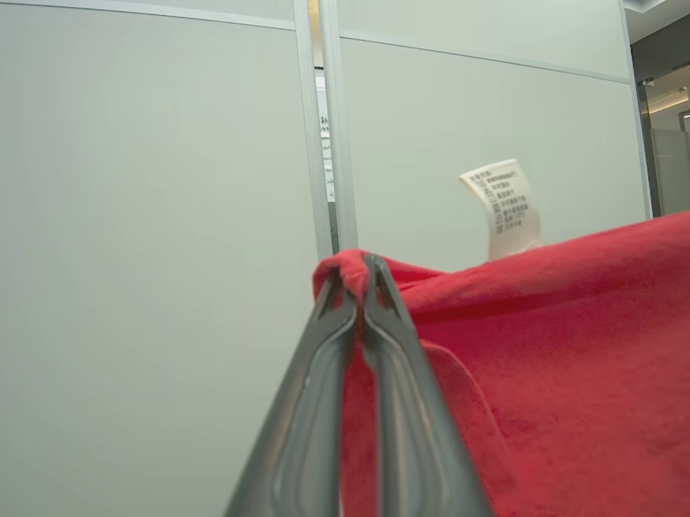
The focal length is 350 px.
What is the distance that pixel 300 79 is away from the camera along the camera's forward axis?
64.5 centimetres

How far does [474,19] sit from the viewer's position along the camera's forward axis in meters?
0.76

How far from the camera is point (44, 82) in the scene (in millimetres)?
515

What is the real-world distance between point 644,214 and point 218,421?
1.23 m

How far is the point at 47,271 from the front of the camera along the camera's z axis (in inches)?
20.63

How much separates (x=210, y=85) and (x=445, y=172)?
497 mm

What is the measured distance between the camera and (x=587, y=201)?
35.47 inches

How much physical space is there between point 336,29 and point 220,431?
783mm

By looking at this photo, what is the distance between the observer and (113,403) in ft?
1.84

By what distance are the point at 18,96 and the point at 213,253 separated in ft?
1.25

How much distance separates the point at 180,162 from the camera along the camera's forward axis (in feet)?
1.91

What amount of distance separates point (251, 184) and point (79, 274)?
0.31 metres

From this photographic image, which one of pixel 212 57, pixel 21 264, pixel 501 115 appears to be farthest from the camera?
pixel 501 115

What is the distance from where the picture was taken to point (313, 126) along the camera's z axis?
0.65 m

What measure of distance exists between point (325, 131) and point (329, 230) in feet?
0.62

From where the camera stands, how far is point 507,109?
801 millimetres

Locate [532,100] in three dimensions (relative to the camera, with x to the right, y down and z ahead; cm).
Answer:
(46.5, -39.1, 82.7)

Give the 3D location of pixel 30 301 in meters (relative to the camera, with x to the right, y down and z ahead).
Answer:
(-0.479, 0.066, 0.518)

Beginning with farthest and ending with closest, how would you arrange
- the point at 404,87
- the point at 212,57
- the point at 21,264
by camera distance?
1. the point at 404,87
2. the point at 212,57
3. the point at 21,264

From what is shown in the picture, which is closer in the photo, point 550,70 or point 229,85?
point 229,85

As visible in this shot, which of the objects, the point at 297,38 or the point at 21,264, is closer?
the point at 21,264

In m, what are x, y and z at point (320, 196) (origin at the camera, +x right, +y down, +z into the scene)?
(-0.044, -0.122, 0.664)

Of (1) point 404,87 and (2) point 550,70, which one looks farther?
(2) point 550,70
